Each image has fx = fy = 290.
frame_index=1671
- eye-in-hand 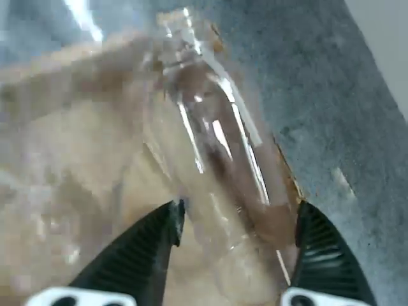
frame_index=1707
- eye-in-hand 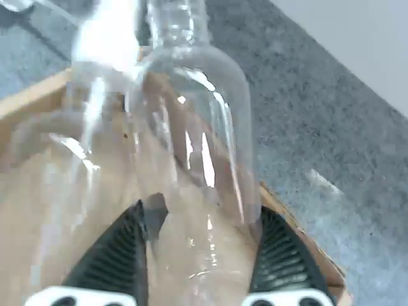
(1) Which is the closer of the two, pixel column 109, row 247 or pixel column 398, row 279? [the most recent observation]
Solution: pixel column 109, row 247
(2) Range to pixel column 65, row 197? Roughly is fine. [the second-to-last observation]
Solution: around 116 millimeters
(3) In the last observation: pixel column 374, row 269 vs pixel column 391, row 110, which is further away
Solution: pixel column 391, row 110
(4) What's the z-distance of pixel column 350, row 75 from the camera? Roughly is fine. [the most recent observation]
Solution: around 232 millimeters
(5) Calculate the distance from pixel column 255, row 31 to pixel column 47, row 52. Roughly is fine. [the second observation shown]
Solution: around 140 millimeters
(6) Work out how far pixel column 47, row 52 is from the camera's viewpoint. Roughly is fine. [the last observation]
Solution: around 165 millimeters
